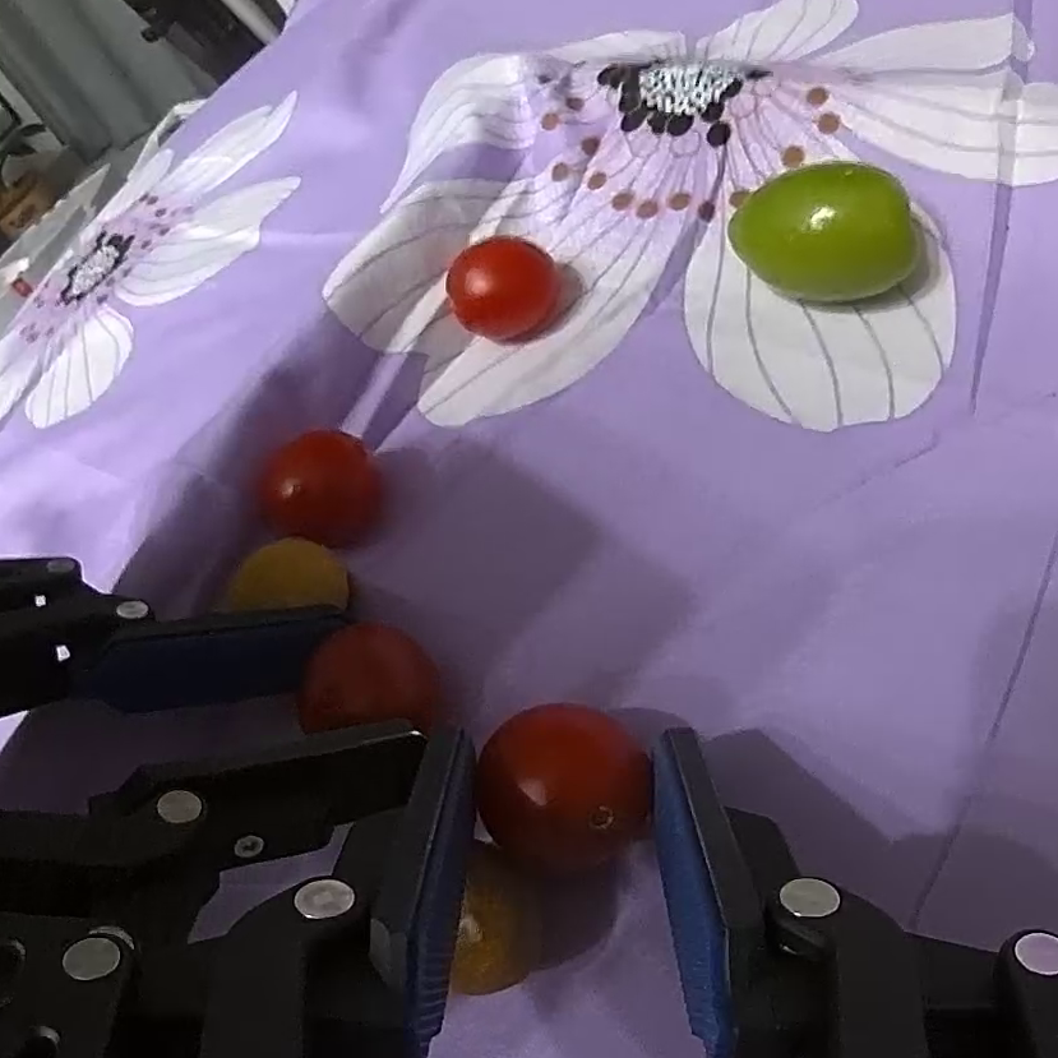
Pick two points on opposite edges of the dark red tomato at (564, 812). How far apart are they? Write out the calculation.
Real size ≈ 2.6 cm
Edge pixels: (564, 705), (564, 871)
Size in pixels = 871 - 705 = 166 px
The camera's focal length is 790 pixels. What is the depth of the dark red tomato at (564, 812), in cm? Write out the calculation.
Depth = focal length · real size / size in pixels = 790 · 2.6 / 166 = 12.4 cm
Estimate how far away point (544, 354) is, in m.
0.201
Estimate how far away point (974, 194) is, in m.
0.164
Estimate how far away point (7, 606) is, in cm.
13.8
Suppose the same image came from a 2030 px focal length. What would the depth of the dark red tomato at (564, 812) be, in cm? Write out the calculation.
Depth = focal length · real size / size in pixels = 2030 · 2.6 / 166 = 31.8 cm
